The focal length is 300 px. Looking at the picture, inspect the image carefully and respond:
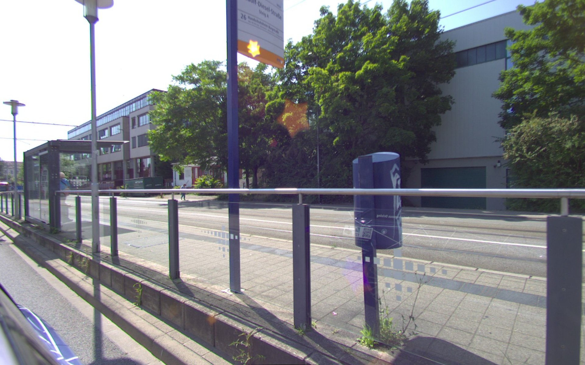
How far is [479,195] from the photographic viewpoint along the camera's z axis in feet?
63.4

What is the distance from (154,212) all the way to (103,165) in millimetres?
67432

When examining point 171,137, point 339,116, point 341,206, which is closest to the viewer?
point 339,116

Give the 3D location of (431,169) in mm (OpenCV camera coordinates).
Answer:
(10037, -827, 21280)

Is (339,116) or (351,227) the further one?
(339,116)

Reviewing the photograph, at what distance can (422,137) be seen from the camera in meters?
19.2

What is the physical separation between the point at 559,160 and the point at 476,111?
779 centimetres

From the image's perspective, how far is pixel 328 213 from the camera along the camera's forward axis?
11.9 metres

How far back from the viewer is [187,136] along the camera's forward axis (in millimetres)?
25845

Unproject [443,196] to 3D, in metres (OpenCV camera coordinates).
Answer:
(10.62, 1.02, 20.79)

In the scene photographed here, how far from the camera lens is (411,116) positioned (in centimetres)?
1767

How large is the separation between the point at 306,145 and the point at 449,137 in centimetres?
953

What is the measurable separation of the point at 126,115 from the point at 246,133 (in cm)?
5049

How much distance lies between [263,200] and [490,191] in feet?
48.9

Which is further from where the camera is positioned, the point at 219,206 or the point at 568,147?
the point at 219,206

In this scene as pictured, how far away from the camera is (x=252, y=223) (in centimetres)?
927

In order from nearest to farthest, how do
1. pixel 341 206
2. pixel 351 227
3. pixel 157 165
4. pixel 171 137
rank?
pixel 351 227
pixel 341 206
pixel 171 137
pixel 157 165

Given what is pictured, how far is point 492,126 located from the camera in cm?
1856

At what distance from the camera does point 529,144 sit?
12.5 m

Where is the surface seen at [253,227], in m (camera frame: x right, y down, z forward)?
(-0.98, 1.27, 8.70)

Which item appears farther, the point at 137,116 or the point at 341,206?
the point at 137,116

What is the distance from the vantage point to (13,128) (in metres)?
11.7

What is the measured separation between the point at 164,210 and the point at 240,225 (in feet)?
25.0
